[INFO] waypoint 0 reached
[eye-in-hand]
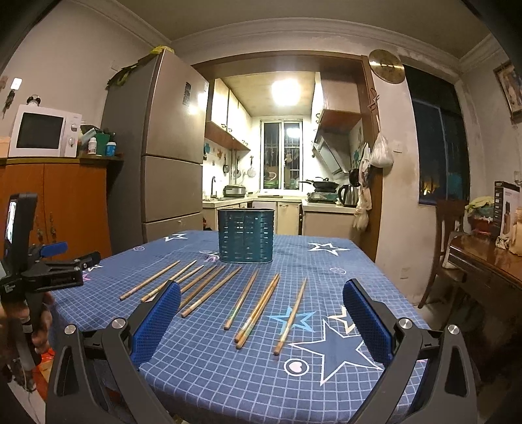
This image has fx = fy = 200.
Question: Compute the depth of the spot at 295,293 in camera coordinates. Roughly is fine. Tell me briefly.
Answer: About 36 cm from the camera.

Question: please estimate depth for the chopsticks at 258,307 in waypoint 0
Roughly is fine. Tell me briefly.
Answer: Around 31 cm.

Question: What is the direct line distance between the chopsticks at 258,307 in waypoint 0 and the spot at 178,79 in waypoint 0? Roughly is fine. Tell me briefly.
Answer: The distance is about 131 cm.

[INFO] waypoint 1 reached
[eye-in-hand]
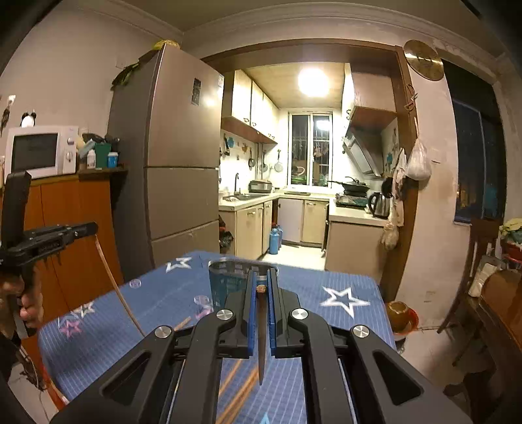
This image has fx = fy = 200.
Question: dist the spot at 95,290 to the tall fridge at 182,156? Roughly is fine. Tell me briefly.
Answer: roughly 87 cm

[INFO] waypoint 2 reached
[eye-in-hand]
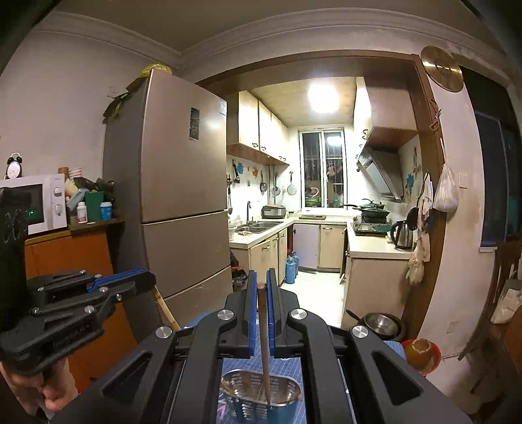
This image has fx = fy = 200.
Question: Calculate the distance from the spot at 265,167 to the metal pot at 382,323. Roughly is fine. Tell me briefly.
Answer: About 278 cm, straight-line.

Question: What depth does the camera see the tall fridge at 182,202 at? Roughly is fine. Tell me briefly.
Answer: That's 88 cm.

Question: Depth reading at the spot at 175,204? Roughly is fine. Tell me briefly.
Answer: 84 cm or so.

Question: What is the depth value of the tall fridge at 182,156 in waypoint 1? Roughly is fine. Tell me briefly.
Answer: Estimated at 98 cm.

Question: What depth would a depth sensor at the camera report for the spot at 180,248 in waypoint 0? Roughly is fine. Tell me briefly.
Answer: That's 62 cm.

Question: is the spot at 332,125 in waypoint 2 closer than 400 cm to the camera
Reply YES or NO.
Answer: YES

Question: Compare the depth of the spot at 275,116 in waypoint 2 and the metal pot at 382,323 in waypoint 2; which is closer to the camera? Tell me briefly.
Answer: The metal pot at 382,323 in waypoint 2, I think.

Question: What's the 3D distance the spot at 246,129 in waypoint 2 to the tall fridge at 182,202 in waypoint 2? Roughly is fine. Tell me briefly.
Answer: 129 cm or so.

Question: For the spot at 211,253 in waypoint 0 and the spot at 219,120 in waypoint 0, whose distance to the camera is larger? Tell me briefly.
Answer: Farther: the spot at 219,120 in waypoint 0

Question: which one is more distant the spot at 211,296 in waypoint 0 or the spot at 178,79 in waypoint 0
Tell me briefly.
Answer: The spot at 178,79 in waypoint 0.

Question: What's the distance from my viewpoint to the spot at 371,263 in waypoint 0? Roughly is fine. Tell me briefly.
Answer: Its depth is about 49 cm.

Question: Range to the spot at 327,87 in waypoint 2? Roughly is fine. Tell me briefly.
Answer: 170 cm or so.

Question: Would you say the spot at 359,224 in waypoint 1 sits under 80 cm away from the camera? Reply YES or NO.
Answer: NO

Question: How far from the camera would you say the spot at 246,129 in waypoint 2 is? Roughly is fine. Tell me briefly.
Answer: That's 184 cm.

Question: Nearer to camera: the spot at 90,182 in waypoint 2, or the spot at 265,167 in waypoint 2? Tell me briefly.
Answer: The nearer one is the spot at 90,182 in waypoint 2.

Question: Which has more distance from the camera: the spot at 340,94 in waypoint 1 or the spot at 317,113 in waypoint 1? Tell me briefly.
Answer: The spot at 317,113 in waypoint 1 is the more distant one.

